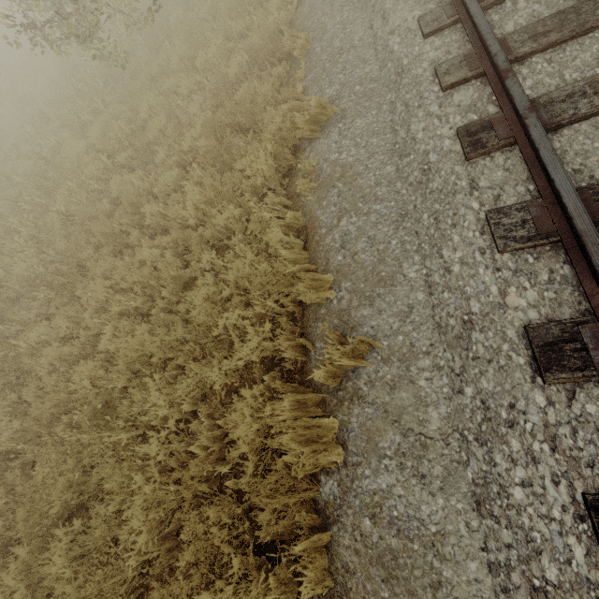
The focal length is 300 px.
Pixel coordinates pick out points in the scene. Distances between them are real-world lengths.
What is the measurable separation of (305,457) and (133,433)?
272 cm

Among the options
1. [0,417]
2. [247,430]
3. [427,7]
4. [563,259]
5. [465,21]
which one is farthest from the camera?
[0,417]

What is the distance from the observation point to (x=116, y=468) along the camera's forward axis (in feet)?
12.2

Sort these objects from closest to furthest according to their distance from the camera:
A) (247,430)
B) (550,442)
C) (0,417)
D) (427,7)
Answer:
1. (550,442)
2. (247,430)
3. (427,7)
4. (0,417)

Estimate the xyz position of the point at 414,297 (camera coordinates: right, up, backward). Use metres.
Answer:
(1.06, 0.02, -2.77)

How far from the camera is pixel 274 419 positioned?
2854 mm

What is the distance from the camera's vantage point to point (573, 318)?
6.74 ft

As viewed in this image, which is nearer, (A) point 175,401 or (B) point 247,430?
(B) point 247,430

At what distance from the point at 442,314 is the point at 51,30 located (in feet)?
34.9

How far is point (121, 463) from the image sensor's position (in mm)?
3807

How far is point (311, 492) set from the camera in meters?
2.72

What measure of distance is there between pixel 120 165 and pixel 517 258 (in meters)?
8.32

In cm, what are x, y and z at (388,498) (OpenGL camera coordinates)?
(68, -152, -229)

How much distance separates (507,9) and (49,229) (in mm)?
9098

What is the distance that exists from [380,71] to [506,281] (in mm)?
3439

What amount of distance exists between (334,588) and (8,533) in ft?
15.4

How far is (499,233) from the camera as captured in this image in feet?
8.05

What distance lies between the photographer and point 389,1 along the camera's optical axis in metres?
4.31

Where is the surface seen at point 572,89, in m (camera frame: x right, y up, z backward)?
(2.40, 1.85, -2.63)

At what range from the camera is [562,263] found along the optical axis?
223cm

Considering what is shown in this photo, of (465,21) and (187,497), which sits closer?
(187,497)

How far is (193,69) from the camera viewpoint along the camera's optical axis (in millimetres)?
7438

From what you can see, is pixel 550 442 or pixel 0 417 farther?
pixel 0 417
